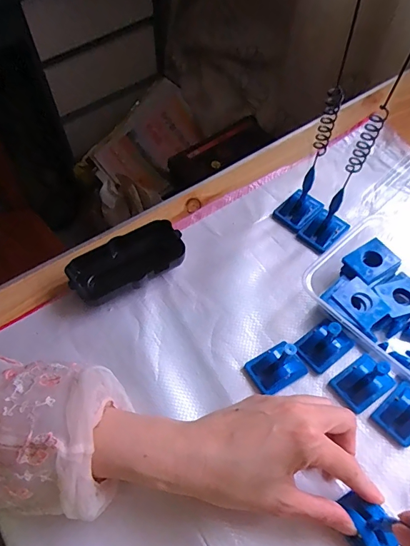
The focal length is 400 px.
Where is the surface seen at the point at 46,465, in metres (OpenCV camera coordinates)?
(-0.098, 0.119, 0.228)

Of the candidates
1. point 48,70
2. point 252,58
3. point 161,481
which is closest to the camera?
point 161,481

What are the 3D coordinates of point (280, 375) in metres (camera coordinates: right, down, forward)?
(0.062, 0.085, 0.327)

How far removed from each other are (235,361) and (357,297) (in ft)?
0.392

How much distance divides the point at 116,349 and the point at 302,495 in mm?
186

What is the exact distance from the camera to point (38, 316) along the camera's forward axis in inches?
14.38

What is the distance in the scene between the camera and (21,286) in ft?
1.252

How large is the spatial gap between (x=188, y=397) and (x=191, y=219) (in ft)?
0.627

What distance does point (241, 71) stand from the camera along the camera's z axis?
110.5 centimetres

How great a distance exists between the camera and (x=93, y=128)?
1.111m

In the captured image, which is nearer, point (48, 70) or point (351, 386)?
point (351, 386)

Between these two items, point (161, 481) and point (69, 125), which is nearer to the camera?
point (161, 481)

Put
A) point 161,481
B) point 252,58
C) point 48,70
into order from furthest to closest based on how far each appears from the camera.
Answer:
1. point 252,58
2. point 48,70
3. point 161,481

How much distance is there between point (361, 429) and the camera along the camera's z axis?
0.318 meters

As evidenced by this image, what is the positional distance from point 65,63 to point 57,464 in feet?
3.254

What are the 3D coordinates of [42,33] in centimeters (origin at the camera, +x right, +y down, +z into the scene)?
(-34.7, -50.2, 88.6)

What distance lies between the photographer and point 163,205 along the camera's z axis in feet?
1.434

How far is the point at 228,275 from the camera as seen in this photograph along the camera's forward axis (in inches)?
15.43

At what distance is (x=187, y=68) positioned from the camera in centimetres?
117.1

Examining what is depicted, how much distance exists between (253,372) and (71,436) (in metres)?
0.161

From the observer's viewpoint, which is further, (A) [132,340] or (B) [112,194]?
(B) [112,194]

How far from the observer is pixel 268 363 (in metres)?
0.332

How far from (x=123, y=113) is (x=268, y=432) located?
3.447ft
